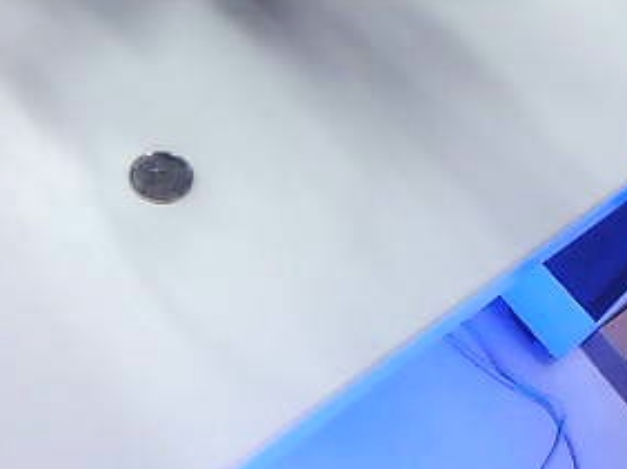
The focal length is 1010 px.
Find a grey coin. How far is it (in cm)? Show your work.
Position in the image: (161, 181)
Edges: (130, 177), (194, 177)
Span in pixels = 194 - 130 = 64 px
True span ≈ 1.9 cm
Distance = focal length · true span / span in pixels = 1010 · 1.9 / 64 = 30.0 cm
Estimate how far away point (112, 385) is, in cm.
26.7
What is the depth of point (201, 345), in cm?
28.2
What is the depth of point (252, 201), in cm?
31.6
